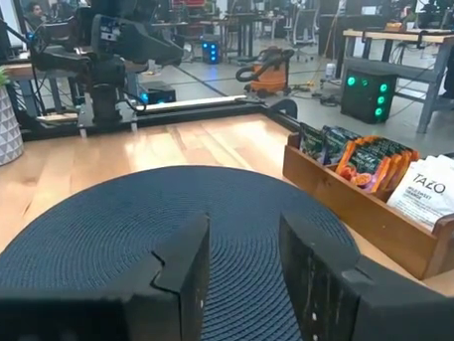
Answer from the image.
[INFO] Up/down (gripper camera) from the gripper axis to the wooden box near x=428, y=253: Down.
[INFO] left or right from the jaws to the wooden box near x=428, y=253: Right.
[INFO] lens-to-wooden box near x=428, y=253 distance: 11 inches.
